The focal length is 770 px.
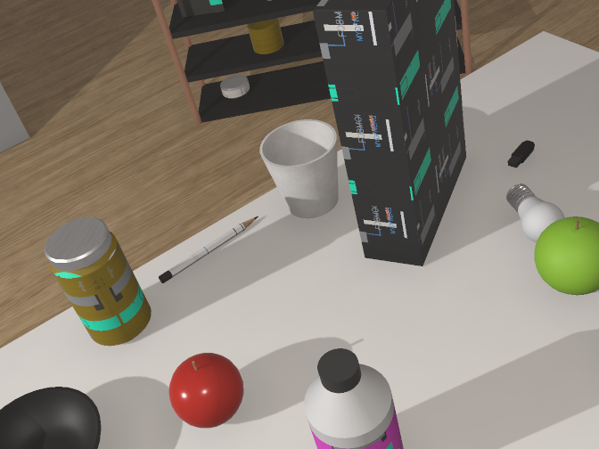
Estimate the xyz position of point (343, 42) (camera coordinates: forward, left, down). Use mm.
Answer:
(641, -37, -152)

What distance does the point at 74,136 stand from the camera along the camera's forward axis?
235.5 centimetres

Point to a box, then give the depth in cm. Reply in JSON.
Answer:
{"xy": [396, 116], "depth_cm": 67.3}

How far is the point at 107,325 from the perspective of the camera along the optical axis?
0.77 metres

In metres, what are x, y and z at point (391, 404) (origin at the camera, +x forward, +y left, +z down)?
(0.569, -0.068, 0.134)

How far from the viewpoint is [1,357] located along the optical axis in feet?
2.70

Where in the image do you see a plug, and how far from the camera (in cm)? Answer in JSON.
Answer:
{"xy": [521, 153], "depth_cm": 87.6}

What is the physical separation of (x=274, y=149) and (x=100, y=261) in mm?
254

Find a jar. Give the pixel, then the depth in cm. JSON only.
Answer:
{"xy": [98, 281], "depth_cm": 73.6}

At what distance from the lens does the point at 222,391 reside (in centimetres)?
66.6

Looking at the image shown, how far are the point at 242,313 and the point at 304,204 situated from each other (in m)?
0.15

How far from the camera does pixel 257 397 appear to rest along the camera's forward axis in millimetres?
715

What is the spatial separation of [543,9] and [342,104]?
1880 mm

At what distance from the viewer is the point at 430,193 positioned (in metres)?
0.79

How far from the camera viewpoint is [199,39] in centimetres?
266.7

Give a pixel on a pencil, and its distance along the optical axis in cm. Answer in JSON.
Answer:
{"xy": [205, 250], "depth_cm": 87.1}

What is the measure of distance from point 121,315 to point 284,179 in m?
0.23

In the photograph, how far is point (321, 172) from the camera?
838mm
